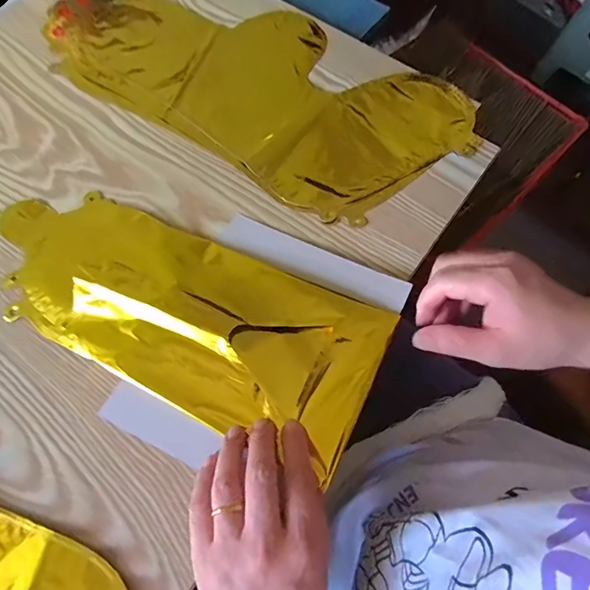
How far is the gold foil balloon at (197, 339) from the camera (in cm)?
32.7
